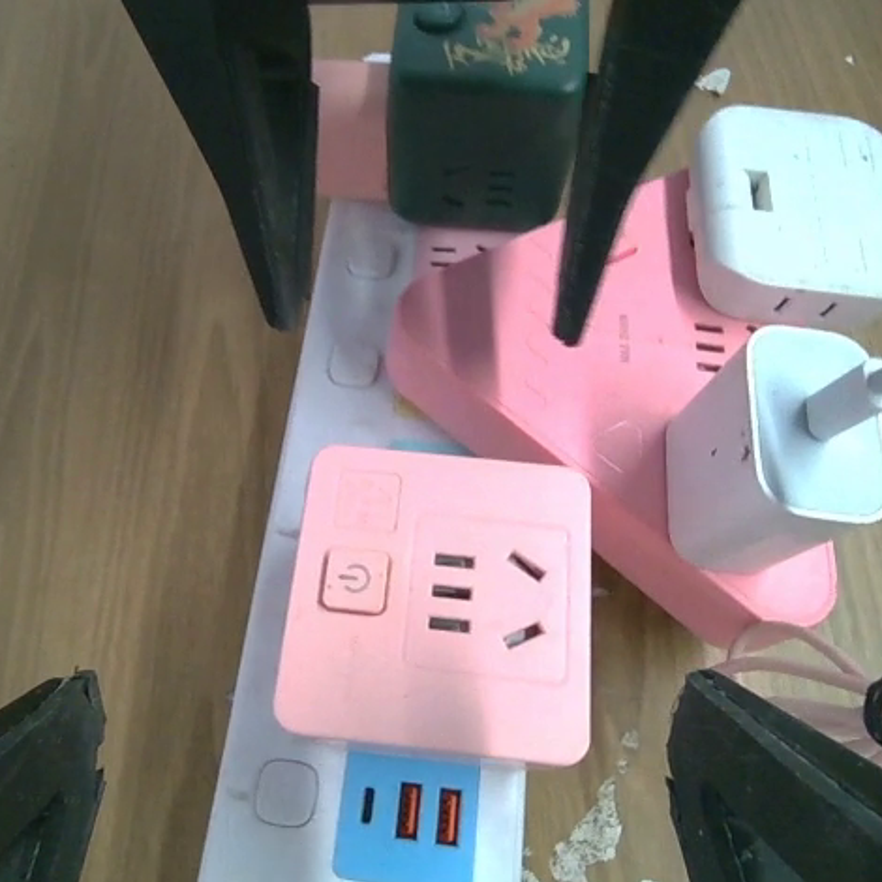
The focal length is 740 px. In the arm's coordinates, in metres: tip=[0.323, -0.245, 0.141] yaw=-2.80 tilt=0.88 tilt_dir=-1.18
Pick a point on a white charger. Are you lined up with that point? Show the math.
White charger: at (802, 226)
Where the gripper would land if it went straight down: (396, 742)
Error right in the picture ≈ 0.111 m
Error up in the picture ≈ 0.127 m
Picture right, in the arm's axes = (cos(yaw), sin(yaw)) = (cos(-2.80), sin(-2.80)) = (-0.942, -0.335)
Picture up, in the arm's axes = (-sin(yaw), cos(yaw)) = (0.335, -0.942)
Move = error right * picture right + error up * picture up = 0.111 * (-0.942, -0.335) + 0.127 * (0.335, -0.942) = (-0.062, -0.157) m
Target = tip + move = (0.323, -0.245) + (-0.062, -0.157) = (0.261, -0.402) m
Distance to move = sqrt((-0.062)^2 + (-0.157)^2) = 0.169 m
Lined up (within 0.02 m)? 0.169 >= 0.02, so no
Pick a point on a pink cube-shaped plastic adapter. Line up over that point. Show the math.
Pink cube-shaped plastic adapter: at (440, 633)
Where the gripper would land if it went straight down: (396, 742)
Error right in the picture ≈ 0.009 m
Error up in the picture ≈ 0.019 m
Picture right, in the arm's axes = (cos(yaw), sin(yaw)) = (cos(-2.80), sin(-2.80)) = (-0.942, -0.335)
Picture up, in the arm's axes = (-sin(yaw), cos(yaw)) = (0.335, -0.942)
Move = error right * picture right + error up * picture up = 0.009 * (-0.942, -0.335) + 0.019 * (0.335, -0.942) = (-0.002, -0.021) m
Target = tip + move = (0.323, -0.245) + (-0.002, -0.021) = (0.321, -0.266) m
Distance to move = sqrt((-0.002)^2 + (-0.021)^2) = 0.021 m
Lined up to begin with (within 0.02 m)? 0.021 >= 0.02, so no
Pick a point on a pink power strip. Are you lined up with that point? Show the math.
Pink power strip: at (477, 357)
Where the gripper would land if it went straight down: (396, 742)
Error right in the picture ≈ 0.023 m
Error up in the picture ≈ 0.098 m
Picture right, in the arm's axes = (cos(yaw), sin(yaw)) = (cos(-2.80), sin(-2.80)) = (-0.942, -0.335)
Picture up, in the arm's axes = (-sin(yaw), cos(yaw)) = (0.335, -0.942)
Move = error right * picture right + error up * picture up = 0.023 * (-0.942, -0.335) + 0.098 * (0.335, -0.942) = (0.011, -0.100) m
Target = tip + move = (0.323, -0.245) + (0.011, -0.100) = (0.334, -0.345) m
Distance to move = sqrt(0.011^2 + (-0.100)^2) = 0.101 m
Lined up (within 0.02 m)? 0.101 >= 0.02, so no
